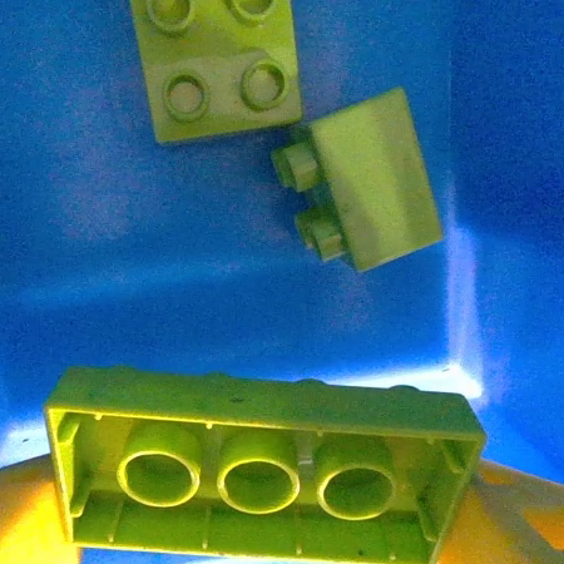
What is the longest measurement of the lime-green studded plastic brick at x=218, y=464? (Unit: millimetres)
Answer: I'd put the lime-green studded plastic brick at x=218, y=464 at 65mm.
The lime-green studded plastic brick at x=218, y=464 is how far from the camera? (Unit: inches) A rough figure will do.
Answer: Somewhere near 3in.
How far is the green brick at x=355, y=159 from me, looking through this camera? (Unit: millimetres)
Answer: I'd say 94mm.
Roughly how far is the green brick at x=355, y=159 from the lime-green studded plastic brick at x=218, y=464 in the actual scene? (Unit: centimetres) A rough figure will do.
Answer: That's roughly 6cm.
